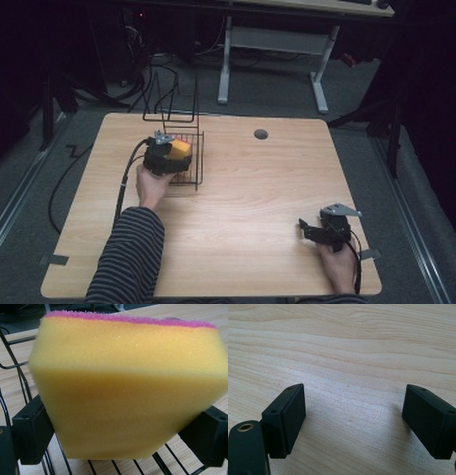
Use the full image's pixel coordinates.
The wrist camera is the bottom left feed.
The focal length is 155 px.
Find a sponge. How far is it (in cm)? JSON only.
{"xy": [130, 386], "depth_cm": 4.9}
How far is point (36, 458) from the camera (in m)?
0.069
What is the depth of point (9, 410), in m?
0.193
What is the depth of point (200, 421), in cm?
7.1
